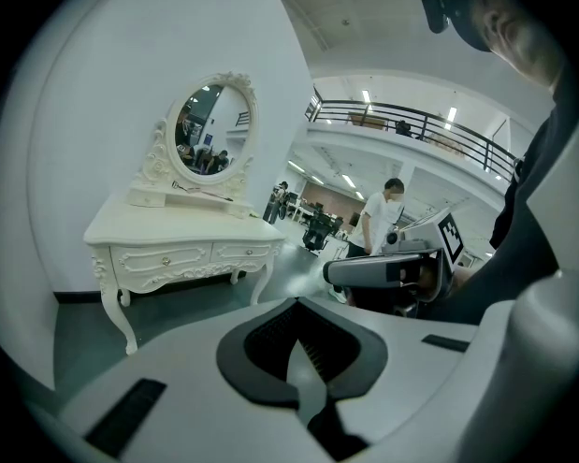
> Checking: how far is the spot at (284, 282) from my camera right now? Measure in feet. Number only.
5.6
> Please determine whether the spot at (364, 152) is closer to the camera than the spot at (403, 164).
No.
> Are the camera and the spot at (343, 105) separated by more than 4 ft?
Yes.
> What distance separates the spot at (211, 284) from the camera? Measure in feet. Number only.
3.8
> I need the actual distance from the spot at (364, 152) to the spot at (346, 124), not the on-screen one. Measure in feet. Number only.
2.2
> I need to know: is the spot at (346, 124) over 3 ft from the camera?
Yes.
